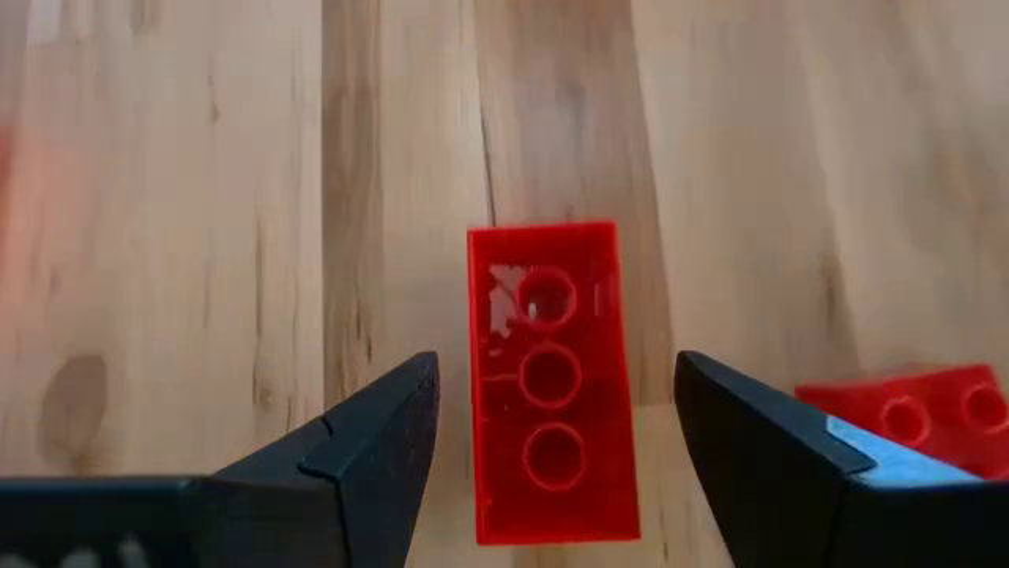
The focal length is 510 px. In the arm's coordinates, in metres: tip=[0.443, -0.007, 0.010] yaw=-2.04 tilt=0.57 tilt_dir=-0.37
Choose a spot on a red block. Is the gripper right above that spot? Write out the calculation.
Red block: at (549, 381)
Going straight down, the gripper lands at: (562, 371)
Error right in the image ≈ -0.003 m
Error up in the image ≈ -0.003 m
Image right, in the arm's axes = (cos(yaw), sin(yaw)) = (cos(-2.04), sin(-2.04)) = (-0.452, -0.892)
Image up, in the arm's axes = (-sin(yaw), cos(yaw)) = (0.892, -0.452)
Move = error right * image right + error up * image up = -0.003 * (-0.452, -0.892) + (-0.003) * (0.892, -0.452) = (-0.001, 0.004) m
Target = tip + move = (0.443, -0.007) + (-0.001, 0.004) = (0.442, -0.003) m
Distance to move = sqrt((-0.001)^2 + 0.004^2) = 0.004 m
Lined up (within 0.02 m)? 0.004 < 0.02, so yes
